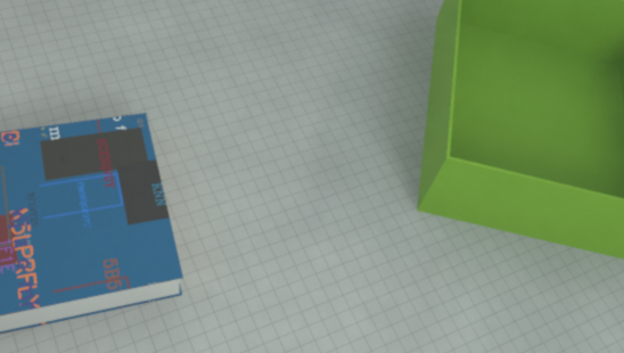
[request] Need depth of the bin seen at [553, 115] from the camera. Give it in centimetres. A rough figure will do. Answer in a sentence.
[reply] The depth is 68 cm.
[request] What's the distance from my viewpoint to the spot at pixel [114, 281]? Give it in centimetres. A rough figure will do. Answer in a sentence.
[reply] The depth is 50 cm.
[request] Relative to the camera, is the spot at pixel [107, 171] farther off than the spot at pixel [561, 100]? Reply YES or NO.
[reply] NO
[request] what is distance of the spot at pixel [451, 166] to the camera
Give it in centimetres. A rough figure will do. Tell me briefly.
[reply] About 55 cm from the camera.
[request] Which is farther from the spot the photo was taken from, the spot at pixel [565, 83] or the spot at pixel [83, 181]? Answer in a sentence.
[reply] The spot at pixel [565, 83], it's more distant.
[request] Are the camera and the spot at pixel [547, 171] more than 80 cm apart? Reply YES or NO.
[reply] NO
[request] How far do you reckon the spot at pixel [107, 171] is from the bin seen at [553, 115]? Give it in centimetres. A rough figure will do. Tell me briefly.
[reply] About 40 cm apart.
